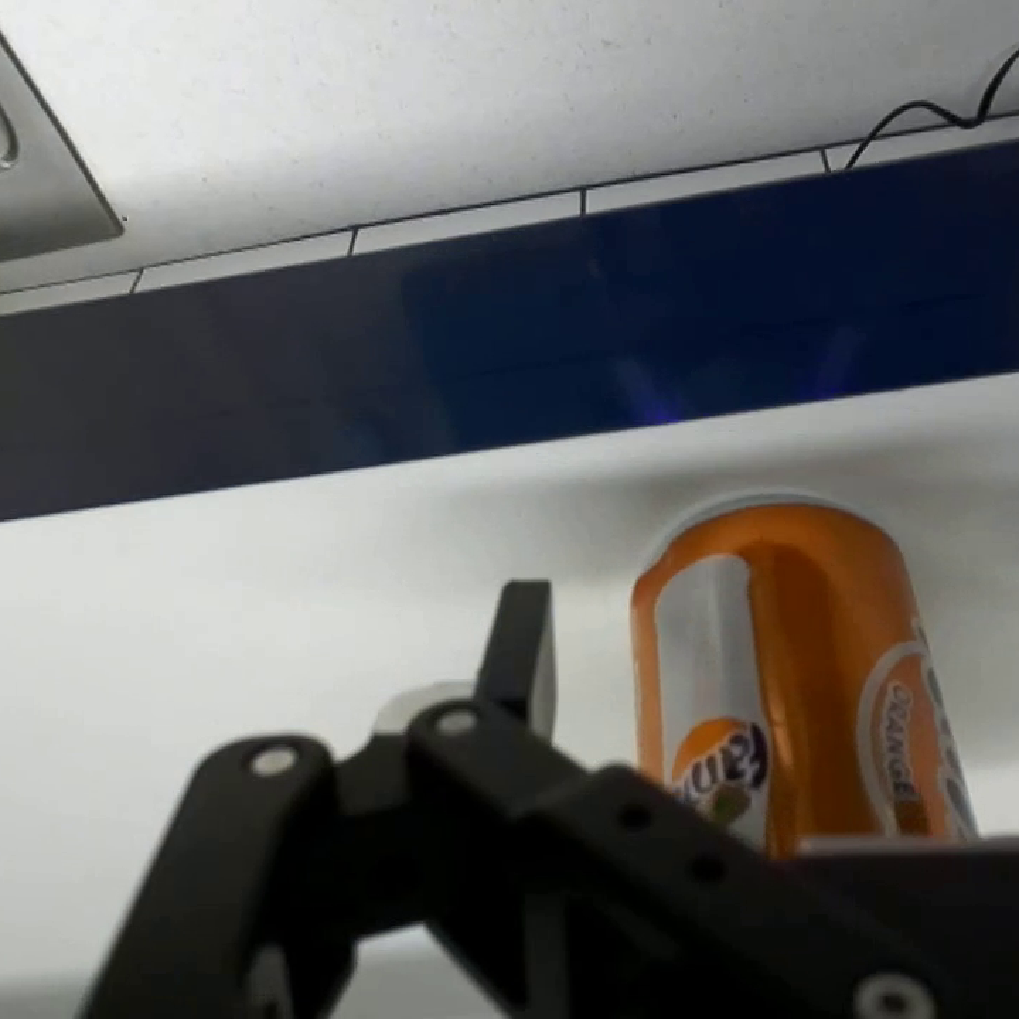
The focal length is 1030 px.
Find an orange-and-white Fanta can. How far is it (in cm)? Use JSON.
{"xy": [793, 719], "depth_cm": 16.8}
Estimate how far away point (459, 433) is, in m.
0.192
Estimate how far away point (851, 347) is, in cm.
19.0
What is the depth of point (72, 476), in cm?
20.4
